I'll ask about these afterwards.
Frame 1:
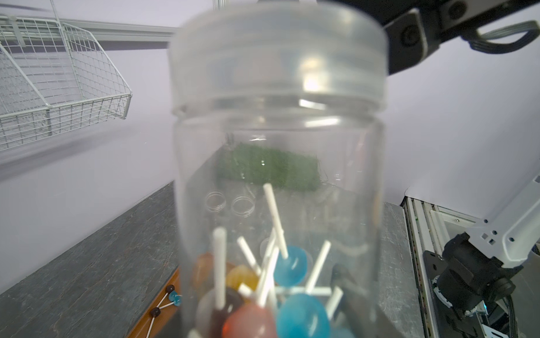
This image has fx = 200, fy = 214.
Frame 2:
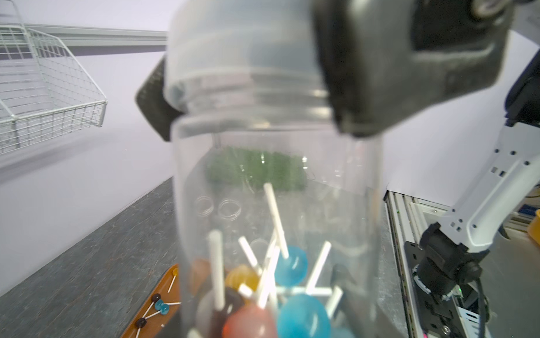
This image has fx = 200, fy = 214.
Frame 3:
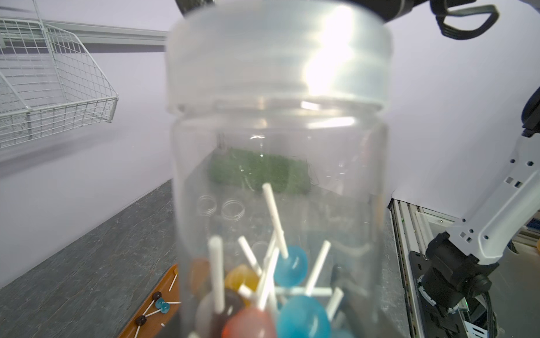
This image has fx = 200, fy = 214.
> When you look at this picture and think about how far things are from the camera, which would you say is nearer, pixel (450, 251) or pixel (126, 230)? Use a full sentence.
Of pixel (450, 251) and pixel (126, 230), the shallower in depth is pixel (450, 251).
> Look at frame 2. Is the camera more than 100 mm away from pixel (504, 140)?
yes
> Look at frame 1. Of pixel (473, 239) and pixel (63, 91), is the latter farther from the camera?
yes
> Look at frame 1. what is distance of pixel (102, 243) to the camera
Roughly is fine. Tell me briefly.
The picture puts pixel (102, 243) at a depth of 451 mm.
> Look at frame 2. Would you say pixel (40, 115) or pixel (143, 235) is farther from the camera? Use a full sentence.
Of the pair pixel (40, 115) and pixel (143, 235), the one farther out is pixel (143, 235).
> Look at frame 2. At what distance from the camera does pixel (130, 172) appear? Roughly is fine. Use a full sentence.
Seen from the camera, pixel (130, 172) lies at a depth of 565 mm.
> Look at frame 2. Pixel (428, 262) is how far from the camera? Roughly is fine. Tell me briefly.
The distance from the camera to pixel (428, 262) is 391 mm.
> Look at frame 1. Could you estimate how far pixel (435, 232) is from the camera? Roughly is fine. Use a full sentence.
The distance between the camera and pixel (435, 232) comes out to 549 mm.
